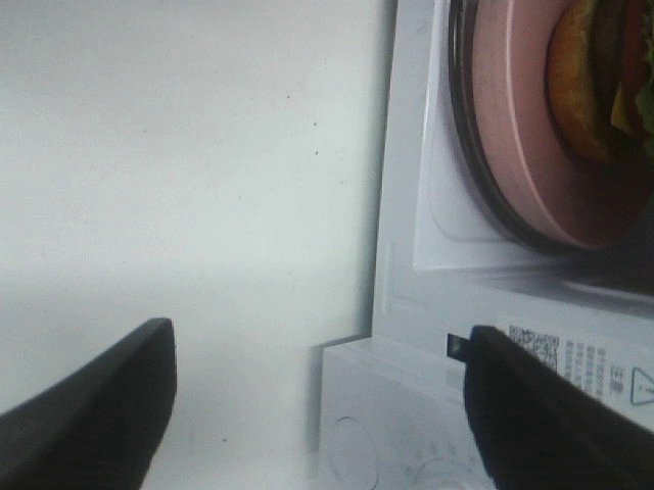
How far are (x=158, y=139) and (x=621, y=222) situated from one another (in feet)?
0.91

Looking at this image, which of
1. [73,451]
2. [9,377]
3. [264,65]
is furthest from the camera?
[264,65]

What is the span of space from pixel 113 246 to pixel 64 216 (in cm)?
2.2

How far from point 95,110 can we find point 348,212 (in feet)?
0.45

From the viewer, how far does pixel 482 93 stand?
245mm

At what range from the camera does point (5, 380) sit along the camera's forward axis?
190 millimetres

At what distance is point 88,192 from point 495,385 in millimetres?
166

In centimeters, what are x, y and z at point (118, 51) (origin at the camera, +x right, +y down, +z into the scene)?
(-8.2, -6.9, 20.2)

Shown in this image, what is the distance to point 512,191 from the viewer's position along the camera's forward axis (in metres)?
0.27

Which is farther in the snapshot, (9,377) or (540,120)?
(540,120)

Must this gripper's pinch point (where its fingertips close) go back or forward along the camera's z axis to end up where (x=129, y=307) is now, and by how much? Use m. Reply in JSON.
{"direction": "forward", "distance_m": 0.095}

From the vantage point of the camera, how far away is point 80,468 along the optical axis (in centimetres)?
7.2

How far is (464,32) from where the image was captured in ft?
0.82

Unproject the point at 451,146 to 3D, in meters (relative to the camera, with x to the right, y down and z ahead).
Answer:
(0.066, -0.043, 0.273)

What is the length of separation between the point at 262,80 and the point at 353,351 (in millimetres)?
139

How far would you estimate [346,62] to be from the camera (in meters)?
0.27

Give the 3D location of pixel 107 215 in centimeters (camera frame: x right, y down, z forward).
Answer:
(-8.8, -0.4, 20.7)

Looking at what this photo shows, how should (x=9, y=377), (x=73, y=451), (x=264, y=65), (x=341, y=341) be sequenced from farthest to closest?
(x=341, y=341) → (x=264, y=65) → (x=9, y=377) → (x=73, y=451)

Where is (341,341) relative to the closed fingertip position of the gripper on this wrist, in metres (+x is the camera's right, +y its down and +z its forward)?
(0.008, 0.034, 0.168)

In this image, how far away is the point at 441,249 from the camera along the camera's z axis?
0.28 m

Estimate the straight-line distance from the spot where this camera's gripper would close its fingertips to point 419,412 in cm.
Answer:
10.5

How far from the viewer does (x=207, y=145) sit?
22.9cm

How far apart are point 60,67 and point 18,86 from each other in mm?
16

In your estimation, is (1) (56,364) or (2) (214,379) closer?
(1) (56,364)

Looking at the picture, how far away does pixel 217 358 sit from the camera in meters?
0.24

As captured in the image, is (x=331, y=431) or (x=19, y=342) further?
(x=331, y=431)

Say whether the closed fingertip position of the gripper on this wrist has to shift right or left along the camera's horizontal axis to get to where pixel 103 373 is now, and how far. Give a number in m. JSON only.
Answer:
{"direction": "left", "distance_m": 0.038}
